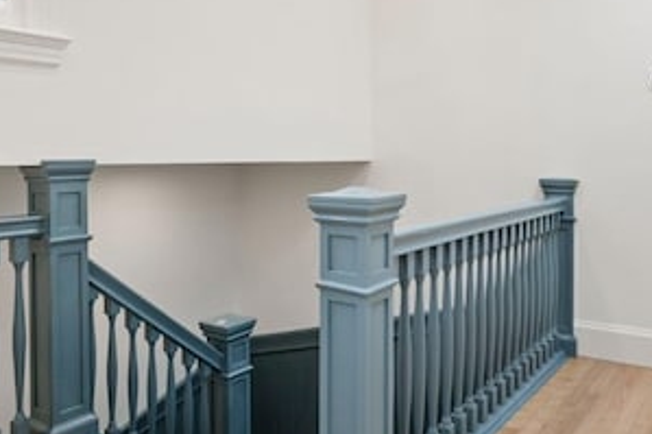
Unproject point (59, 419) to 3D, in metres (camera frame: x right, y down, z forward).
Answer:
(-0.99, 0.74, 2.52)

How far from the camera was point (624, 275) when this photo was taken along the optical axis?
3.50 m

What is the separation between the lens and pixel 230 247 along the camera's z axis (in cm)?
507

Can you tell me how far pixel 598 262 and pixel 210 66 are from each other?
238 cm

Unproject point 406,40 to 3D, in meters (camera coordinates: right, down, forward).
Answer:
(0.55, -1.20, 4.25)

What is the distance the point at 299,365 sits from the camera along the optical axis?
415 centimetres

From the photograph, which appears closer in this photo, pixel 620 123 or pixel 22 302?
pixel 22 302

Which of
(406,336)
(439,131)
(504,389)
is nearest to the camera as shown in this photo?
(406,336)

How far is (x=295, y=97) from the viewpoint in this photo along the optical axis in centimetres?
391

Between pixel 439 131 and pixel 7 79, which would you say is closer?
pixel 7 79

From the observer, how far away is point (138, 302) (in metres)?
2.89

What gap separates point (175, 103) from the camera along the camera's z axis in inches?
127

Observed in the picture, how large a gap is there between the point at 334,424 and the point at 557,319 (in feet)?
7.03

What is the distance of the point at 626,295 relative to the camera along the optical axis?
3503mm

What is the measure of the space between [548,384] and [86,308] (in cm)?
218

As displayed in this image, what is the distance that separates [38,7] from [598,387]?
3058 millimetres

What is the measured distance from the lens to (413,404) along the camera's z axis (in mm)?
2259

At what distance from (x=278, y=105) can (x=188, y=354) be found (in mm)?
1517

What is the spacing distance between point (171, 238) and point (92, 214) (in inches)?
27.3

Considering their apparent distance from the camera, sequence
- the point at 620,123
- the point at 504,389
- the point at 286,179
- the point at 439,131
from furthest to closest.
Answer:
the point at 286,179 > the point at 439,131 > the point at 620,123 > the point at 504,389

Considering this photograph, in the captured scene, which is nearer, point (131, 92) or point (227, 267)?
point (131, 92)

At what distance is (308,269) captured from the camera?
4.80m

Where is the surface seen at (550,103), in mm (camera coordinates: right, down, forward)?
(1312, -667, 3663)
